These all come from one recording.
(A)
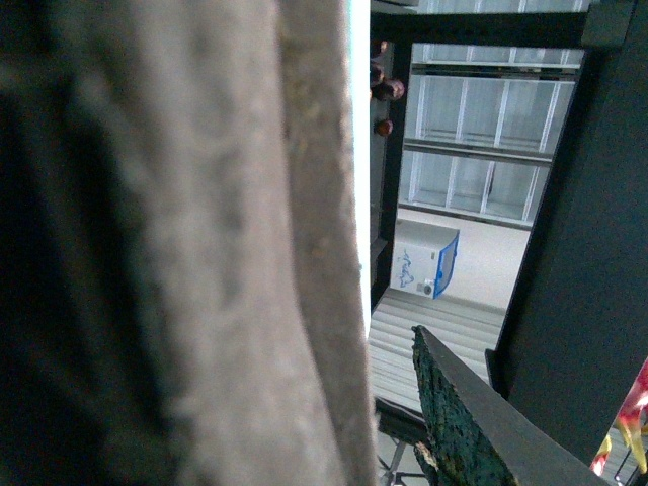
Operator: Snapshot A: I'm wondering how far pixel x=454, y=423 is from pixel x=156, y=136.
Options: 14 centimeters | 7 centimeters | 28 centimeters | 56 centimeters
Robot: 7 centimeters
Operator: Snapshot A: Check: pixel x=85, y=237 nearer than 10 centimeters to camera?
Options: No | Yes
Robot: Yes
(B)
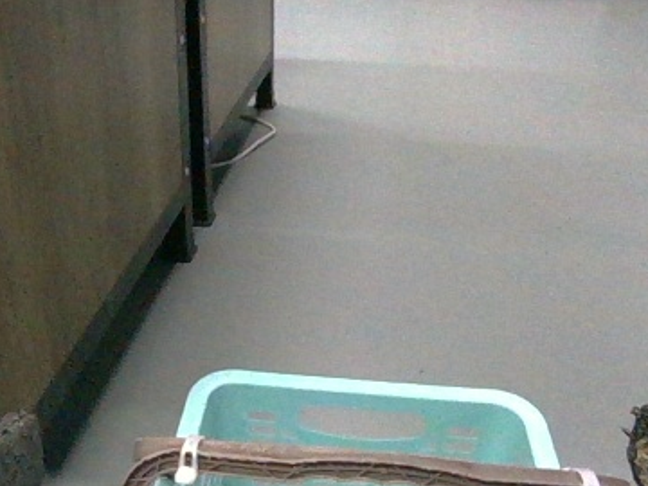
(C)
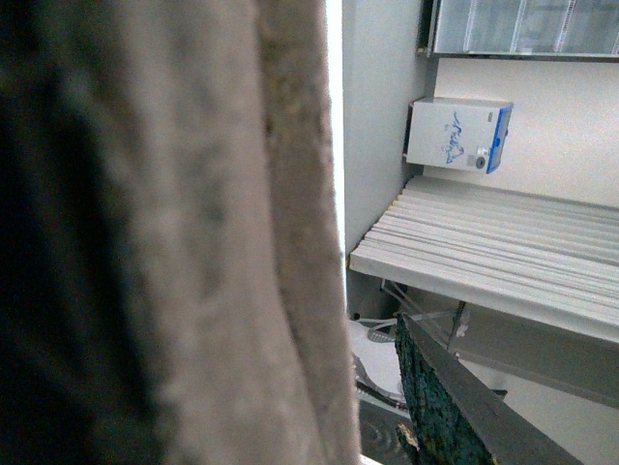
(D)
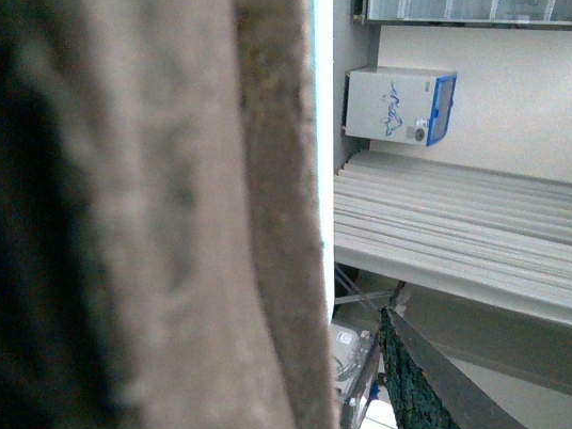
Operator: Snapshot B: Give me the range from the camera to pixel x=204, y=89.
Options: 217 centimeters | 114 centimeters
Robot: 114 centimeters
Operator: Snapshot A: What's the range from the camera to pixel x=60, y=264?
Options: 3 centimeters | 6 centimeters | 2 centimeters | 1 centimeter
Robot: 6 centimeters
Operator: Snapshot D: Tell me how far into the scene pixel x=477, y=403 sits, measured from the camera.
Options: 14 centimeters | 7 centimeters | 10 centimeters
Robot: 7 centimeters
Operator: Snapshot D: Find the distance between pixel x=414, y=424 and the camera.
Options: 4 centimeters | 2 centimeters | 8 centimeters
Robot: 8 centimeters
